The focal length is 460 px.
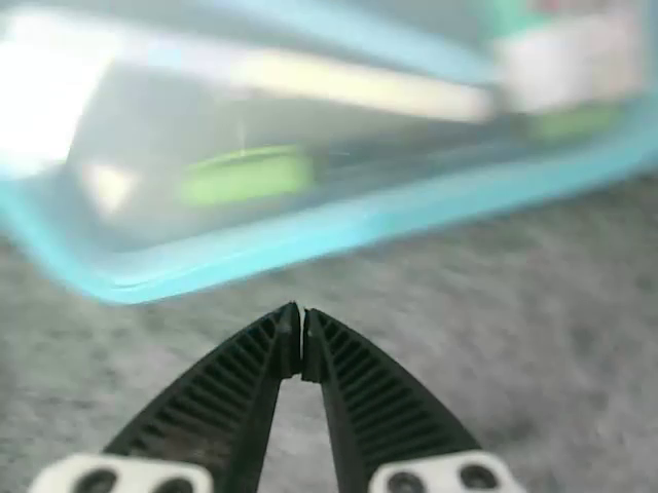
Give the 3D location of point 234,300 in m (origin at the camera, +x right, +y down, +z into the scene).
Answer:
(-0.042, 0.022, 0.190)

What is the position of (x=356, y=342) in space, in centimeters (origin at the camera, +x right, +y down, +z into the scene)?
(0.5, 2.4, 11.7)

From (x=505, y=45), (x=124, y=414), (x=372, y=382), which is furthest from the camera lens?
(x=124, y=414)

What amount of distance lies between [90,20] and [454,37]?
4.61 inches

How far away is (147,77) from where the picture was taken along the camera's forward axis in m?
0.155

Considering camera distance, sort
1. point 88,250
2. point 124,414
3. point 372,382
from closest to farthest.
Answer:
point 372,382, point 88,250, point 124,414

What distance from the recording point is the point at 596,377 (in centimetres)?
20.2

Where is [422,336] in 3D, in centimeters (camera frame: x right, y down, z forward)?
(3.5, 3.8, 19.5)

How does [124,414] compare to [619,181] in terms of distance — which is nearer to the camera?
[619,181]

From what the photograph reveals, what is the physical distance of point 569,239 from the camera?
177 mm

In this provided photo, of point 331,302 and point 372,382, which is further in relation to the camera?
point 331,302

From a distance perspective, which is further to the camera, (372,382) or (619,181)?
(619,181)

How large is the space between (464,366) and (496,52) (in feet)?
0.411

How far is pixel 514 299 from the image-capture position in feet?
0.616

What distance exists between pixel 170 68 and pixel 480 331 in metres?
0.154

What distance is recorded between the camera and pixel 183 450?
81 millimetres

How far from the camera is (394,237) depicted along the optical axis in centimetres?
17.9

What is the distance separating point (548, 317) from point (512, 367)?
2.7 centimetres

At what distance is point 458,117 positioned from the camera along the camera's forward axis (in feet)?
0.529

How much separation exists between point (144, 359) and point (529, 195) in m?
0.172

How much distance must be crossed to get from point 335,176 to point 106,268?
99mm

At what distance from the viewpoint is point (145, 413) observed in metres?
0.089

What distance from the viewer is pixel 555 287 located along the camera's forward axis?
18.5cm
